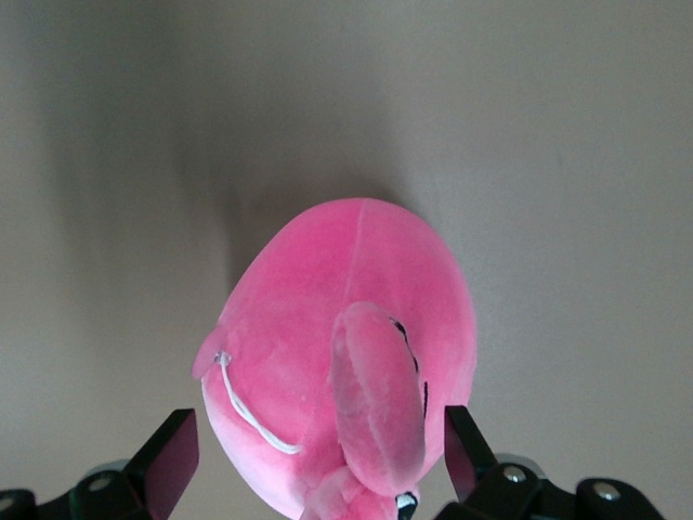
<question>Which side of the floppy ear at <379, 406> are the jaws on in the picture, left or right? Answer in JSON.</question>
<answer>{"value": "left"}</answer>
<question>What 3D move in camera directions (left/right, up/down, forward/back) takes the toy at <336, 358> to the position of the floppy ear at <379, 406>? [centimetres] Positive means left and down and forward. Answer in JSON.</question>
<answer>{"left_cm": -1.4, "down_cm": 1.3, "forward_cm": -0.9}</answer>
